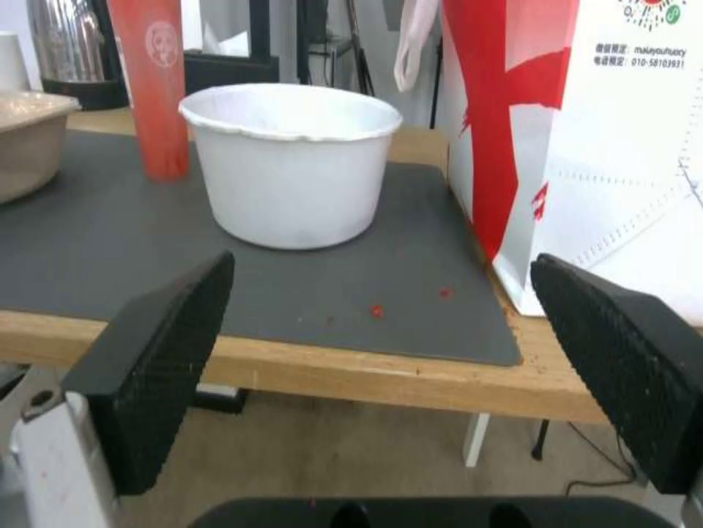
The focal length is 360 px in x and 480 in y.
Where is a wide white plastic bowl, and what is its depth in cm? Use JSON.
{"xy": [294, 155], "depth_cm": 30.5}
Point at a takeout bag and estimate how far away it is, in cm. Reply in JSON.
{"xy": [572, 101], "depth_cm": 25.0}
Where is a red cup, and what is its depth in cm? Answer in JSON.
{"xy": [145, 24], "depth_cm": 40.3}
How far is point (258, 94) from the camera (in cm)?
47.9
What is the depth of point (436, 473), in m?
1.174
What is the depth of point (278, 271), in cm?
32.7
